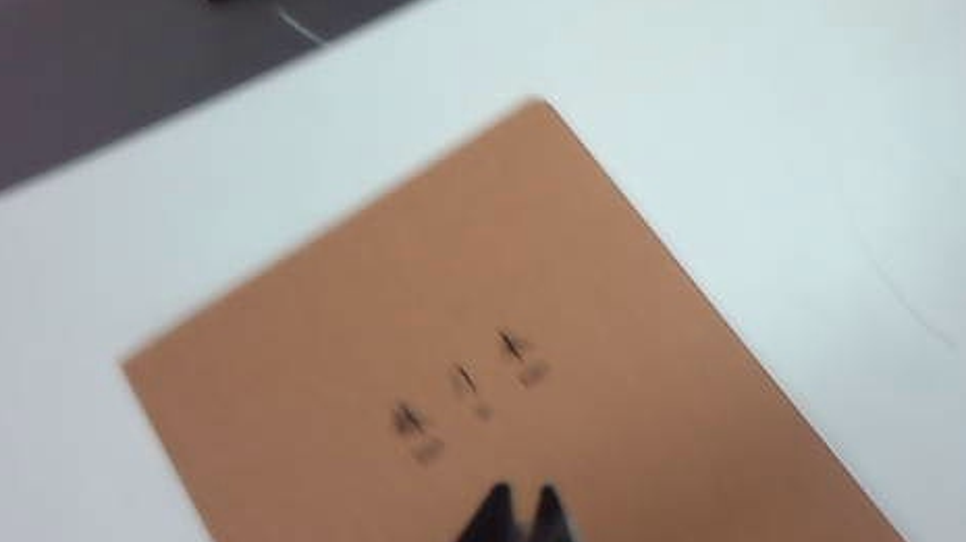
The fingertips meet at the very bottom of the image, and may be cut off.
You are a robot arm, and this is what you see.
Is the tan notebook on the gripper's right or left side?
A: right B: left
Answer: B
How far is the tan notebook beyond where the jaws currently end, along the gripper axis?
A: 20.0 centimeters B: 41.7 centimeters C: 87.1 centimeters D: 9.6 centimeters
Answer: A
